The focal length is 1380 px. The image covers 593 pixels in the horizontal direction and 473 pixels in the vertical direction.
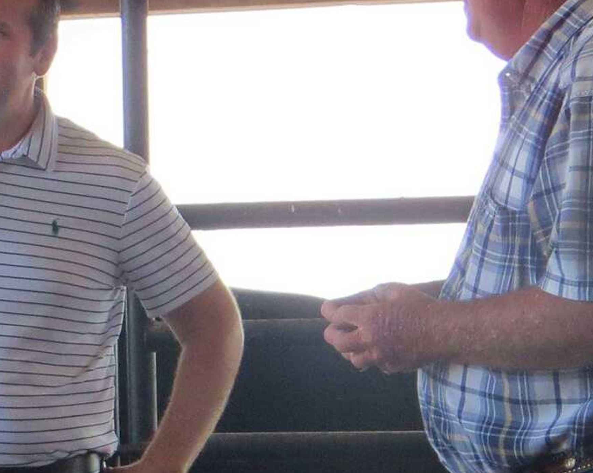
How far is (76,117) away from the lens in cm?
1113

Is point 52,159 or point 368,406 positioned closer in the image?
point 52,159

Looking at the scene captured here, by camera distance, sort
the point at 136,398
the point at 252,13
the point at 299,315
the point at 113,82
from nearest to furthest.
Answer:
the point at 136,398 → the point at 299,315 → the point at 252,13 → the point at 113,82

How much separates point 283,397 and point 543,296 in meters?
1.82

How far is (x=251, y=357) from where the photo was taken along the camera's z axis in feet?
10.3

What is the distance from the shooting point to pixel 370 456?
2.22 metres

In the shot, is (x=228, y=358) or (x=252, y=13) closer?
(x=228, y=358)

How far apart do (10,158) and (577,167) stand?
0.83 meters

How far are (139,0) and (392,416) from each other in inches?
48.8

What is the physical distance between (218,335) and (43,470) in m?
0.33

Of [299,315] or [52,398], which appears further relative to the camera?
[299,315]

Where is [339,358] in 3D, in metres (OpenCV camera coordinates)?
(0.09, 0.27, 3.02)

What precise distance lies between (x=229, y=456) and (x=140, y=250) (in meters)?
0.50

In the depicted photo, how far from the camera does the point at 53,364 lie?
182 cm

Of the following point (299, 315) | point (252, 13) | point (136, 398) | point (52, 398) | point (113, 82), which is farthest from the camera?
point (113, 82)

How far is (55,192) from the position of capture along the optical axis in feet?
6.09

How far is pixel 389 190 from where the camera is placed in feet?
51.3

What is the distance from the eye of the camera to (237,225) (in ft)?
7.44

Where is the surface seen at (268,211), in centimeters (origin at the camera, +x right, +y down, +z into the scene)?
(-5, -4, 224)

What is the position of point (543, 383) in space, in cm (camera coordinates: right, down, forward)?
(25, 15, 140)

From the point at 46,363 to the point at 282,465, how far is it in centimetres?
140

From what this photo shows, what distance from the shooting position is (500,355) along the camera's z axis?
136 centimetres

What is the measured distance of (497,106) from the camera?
1571 mm
